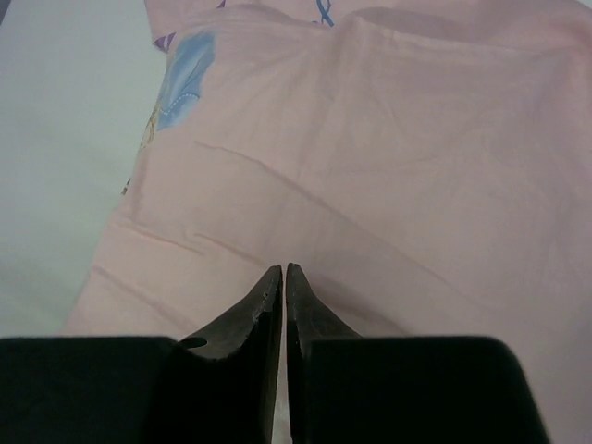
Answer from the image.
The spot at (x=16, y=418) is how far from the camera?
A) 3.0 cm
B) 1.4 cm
A)
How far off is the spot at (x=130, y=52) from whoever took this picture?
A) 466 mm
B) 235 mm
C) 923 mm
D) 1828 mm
A)
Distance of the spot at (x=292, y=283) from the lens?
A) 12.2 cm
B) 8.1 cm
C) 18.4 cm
A)
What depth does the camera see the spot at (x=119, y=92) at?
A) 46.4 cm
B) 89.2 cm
A)
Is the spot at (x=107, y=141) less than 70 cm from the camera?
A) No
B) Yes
B)
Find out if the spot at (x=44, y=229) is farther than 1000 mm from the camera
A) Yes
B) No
B)
